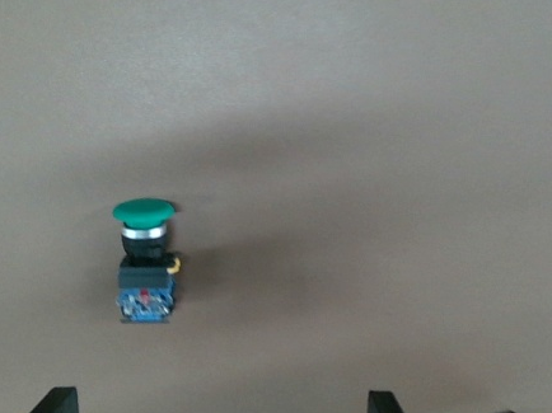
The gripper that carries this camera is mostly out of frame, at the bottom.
[INFO] remaining stroke from the fingertips to the green-capped button: 0.16 meters
[INFO] sideways and up-down end effector shift to the green-capped button: Left 0.06 meters / up 0.05 meters
